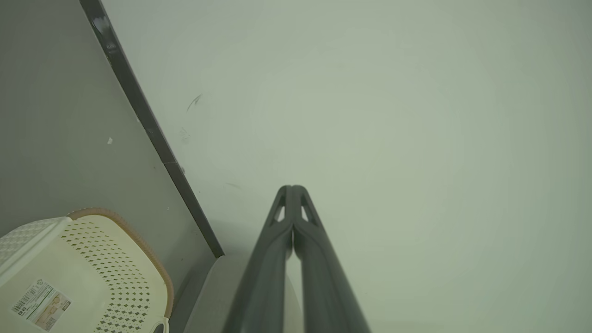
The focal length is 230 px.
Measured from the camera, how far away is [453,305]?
86.8 cm

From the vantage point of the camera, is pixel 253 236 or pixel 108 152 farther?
pixel 253 236

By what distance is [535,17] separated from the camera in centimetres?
37.0

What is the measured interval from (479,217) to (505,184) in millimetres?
118

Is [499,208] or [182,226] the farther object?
[182,226]

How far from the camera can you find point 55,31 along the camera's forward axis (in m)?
0.39

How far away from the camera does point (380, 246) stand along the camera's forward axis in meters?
0.74

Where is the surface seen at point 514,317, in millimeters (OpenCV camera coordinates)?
(904, 645, 860)

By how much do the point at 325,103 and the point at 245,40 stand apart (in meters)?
0.22

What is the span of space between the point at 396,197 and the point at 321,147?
0.26m

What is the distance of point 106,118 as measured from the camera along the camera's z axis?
0.49m

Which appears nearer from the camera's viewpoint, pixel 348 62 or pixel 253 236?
pixel 348 62

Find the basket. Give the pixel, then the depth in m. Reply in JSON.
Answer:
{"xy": [92, 258], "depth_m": 0.394}

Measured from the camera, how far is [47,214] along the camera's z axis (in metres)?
0.36

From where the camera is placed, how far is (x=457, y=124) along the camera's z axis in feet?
1.63

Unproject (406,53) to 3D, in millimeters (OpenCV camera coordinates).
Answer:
(223, -216, 443)

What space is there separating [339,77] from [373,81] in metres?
0.07

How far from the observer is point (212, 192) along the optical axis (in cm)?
70.2
